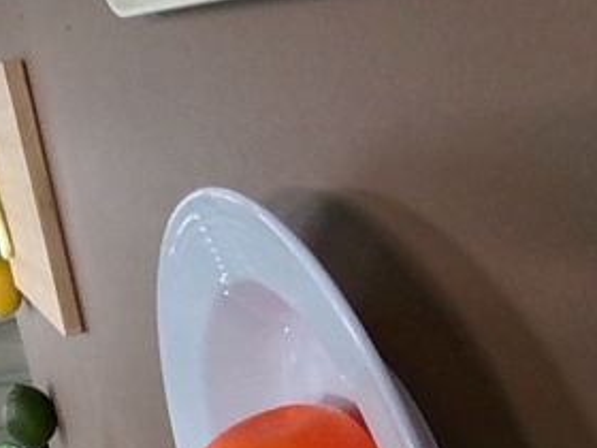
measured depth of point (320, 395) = 10.7 inches.
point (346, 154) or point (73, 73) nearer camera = Point (346, 154).
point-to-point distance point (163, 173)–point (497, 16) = 10.8 inches.
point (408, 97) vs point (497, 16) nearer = Point (497, 16).
